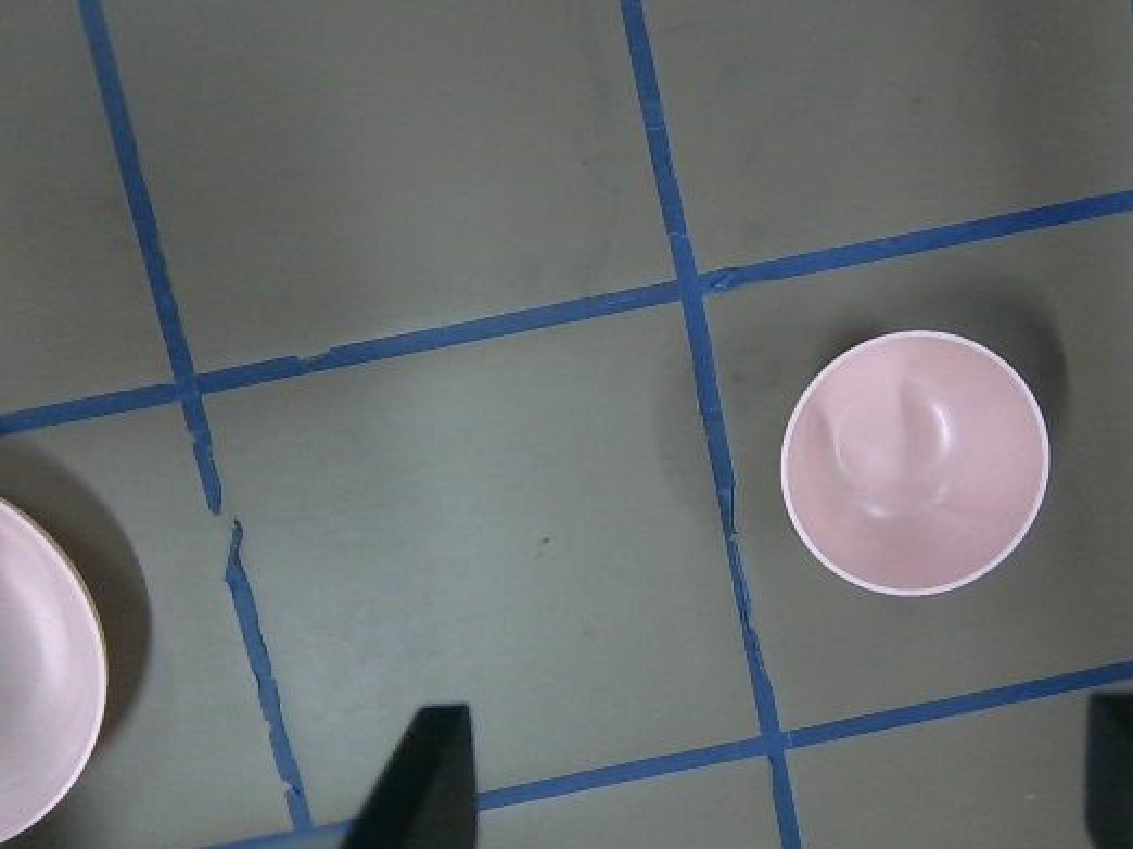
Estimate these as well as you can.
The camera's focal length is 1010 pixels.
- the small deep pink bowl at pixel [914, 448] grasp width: 11.7 centimeters
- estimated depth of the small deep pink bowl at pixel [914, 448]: 49.2 centimeters
